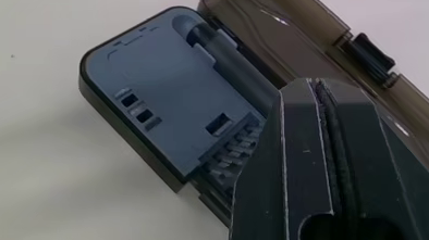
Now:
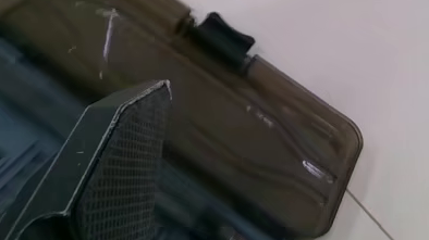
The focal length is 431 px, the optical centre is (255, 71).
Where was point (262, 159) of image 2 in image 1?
hidden
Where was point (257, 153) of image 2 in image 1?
hidden
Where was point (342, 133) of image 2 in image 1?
out of view
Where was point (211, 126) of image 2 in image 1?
hidden
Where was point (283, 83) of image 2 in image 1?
[418, 101]
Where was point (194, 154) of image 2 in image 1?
hidden
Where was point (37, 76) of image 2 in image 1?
[248, 62]
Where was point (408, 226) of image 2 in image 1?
out of view
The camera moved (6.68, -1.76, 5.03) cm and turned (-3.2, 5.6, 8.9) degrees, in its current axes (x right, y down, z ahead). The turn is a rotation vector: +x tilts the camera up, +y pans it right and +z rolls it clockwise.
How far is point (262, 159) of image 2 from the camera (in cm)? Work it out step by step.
Match in image 1: hidden, so can't triangulate
Depth by eye: about 22.2 cm
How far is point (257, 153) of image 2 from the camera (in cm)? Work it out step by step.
Match in image 1: hidden, so can't triangulate
Depth by eye: about 22.3 cm
